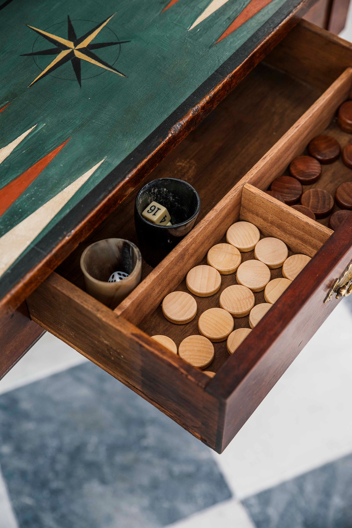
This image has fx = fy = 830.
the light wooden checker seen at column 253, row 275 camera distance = 30 inches
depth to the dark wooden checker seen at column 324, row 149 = 33 inches
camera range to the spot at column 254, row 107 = 35 inches
